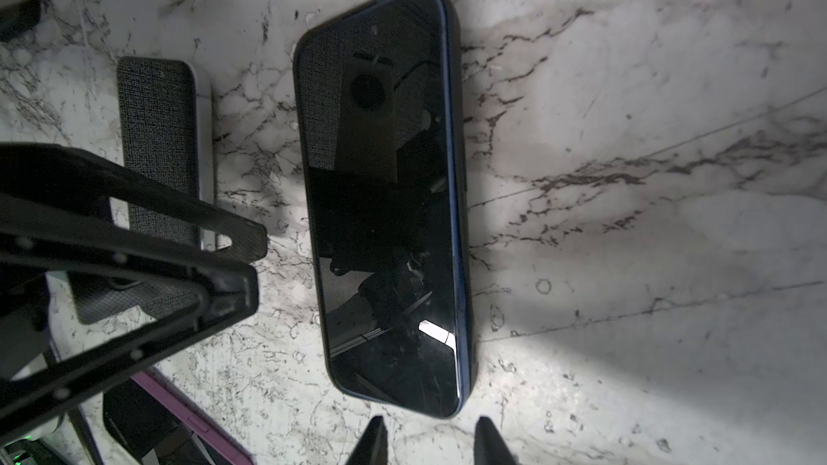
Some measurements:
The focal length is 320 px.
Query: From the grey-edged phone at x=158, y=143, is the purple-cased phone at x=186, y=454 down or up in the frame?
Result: down
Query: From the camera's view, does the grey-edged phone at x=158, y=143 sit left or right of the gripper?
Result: left
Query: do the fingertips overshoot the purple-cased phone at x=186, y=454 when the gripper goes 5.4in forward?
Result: yes
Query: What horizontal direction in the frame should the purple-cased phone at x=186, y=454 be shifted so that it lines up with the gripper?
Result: right
